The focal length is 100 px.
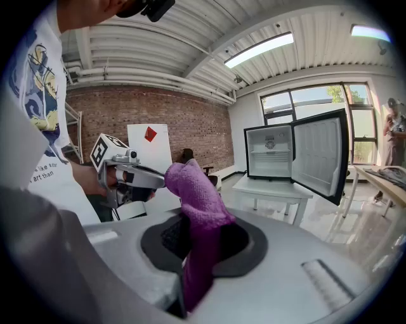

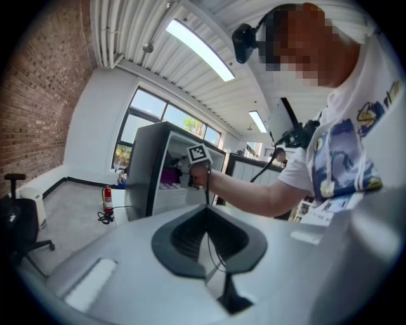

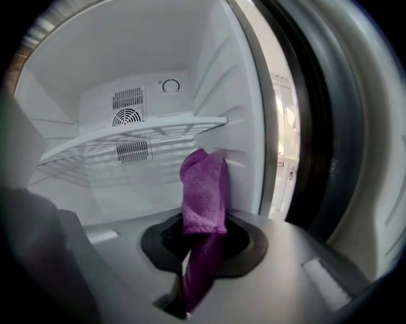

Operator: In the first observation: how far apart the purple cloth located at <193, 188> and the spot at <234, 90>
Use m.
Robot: distance from the purple cloth located at <193, 188> to the spot at <234, 90> is roughly 3.49m
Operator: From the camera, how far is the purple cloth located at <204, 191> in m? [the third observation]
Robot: The purple cloth located at <204, 191> sits 0.08m from the camera.
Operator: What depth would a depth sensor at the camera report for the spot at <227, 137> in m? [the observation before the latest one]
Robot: The depth of the spot at <227, 137> is 4.02m.
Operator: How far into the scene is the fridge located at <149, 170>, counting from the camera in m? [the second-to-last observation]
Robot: Measured from the camera, the fridge located at <149, 170> is 0.24m away.
